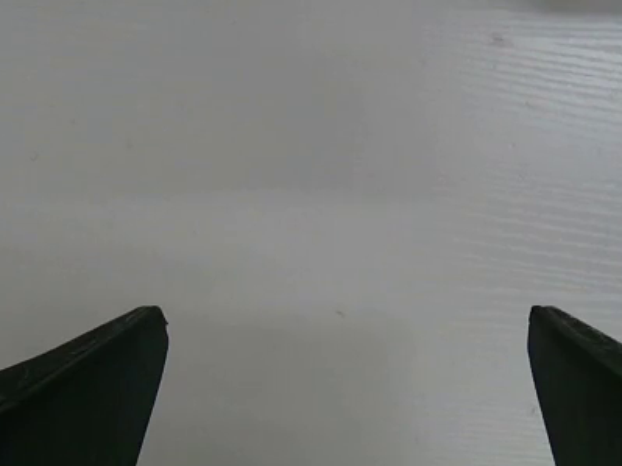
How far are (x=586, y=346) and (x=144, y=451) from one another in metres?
0.220

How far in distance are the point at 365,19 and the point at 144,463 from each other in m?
0.212

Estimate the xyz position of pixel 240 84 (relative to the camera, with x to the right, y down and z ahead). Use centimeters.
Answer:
(-2.8, -6.0, 25.2)

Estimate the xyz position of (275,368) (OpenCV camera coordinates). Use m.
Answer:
(-0.015, 0.058, 0.262)

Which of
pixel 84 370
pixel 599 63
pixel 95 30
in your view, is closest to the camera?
pixel 84 370

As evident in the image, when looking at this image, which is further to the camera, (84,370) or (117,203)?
(117,203)

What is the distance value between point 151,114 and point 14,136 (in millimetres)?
59

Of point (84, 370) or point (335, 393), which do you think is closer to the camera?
point (84, 370)

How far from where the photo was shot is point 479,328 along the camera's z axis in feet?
0.820

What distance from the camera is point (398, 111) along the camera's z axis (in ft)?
0.807

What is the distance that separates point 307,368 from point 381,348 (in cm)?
3.3

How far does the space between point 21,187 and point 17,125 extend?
26mm

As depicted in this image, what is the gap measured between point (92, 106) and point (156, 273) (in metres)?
0.073

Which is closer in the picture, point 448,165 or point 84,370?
point 84,370

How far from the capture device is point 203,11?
25.1cm

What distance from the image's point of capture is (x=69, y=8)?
258 millimetres

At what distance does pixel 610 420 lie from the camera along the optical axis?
0.095 metres

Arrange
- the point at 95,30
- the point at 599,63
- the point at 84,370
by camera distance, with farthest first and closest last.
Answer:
the point at 95,30, the point at 599,63, the point at 84,370

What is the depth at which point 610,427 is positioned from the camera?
9.5cm

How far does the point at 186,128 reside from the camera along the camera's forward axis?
0.256m

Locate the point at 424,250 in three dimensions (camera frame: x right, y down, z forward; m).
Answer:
(0.047, 0.007, 0.250)

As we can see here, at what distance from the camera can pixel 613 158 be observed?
237 mm

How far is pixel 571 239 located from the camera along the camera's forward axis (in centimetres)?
24.2
